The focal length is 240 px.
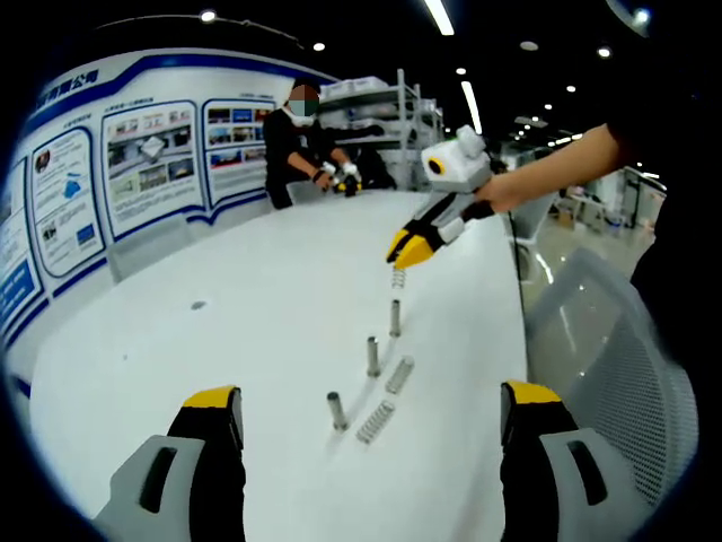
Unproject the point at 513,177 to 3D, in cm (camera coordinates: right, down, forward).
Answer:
(19.9, -13.4, 26.0)

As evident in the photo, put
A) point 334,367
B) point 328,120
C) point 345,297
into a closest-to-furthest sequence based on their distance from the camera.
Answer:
1. point 334,367
2. point 345,297
3. point 328,120

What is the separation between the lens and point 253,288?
0.481m

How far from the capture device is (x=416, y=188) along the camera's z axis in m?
2.902

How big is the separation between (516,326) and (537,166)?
0.831 ft

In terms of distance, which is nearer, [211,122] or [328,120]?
[211,122]

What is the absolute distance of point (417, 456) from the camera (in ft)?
0.590

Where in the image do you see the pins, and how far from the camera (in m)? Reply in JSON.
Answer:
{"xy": [371, 356], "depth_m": 0.260}

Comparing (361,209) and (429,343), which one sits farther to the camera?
(361,209)

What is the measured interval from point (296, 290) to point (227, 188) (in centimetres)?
210.9

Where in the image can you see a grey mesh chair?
(614, 360)

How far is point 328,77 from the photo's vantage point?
2.600 m

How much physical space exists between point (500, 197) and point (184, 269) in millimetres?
836

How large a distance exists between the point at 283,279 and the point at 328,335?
0.227 metres

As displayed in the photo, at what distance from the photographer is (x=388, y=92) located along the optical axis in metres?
1.826

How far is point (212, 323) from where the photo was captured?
1.212 feet

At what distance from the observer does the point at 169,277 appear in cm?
55.7

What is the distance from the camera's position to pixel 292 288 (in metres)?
0.478

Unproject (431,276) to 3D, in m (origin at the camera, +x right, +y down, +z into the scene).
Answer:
(0.139, -0.002, 0.502)
